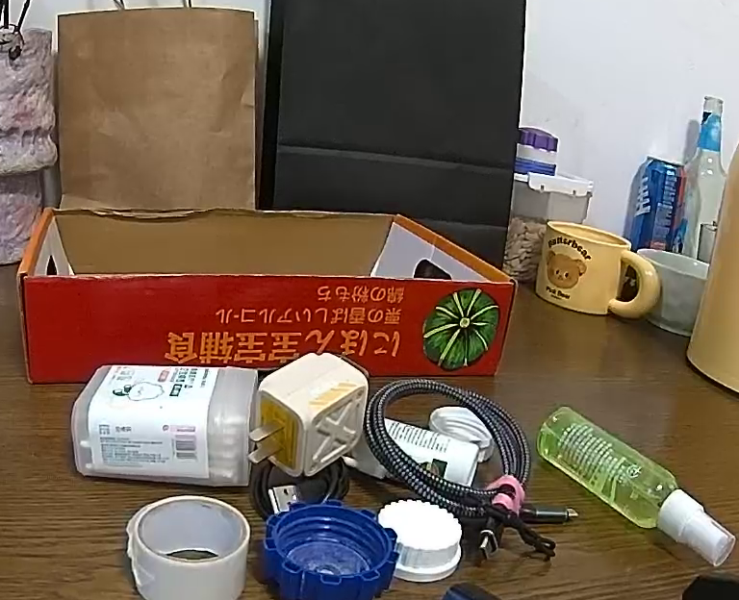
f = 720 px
Operator: Let me know the depth of the black bag located at (392, 97).
Robot: 71.0cm
Operator: Out of the open red cardboard box located at (262, 338) and the green spray bottle located at (624, 482), which is closer in?
Robot: the green spray bottle
Operator: Give me the range from the camera to the cream plug adapter located at (307, 419).
Robot: 30.1cm
Operator: Please estimate how far the black bag located at (392, 97) lies from the white cap located at (419, 536).
Robot: 51.6cm
Operator: What distance separates the brown paper bag located at (155, 106) from the camera?
Robot: 69.6cm
Operator: Which one is more in the foreground, the white cap located at (419, 536) or the bear mug located at (584, 267)?
Robot: the white cap
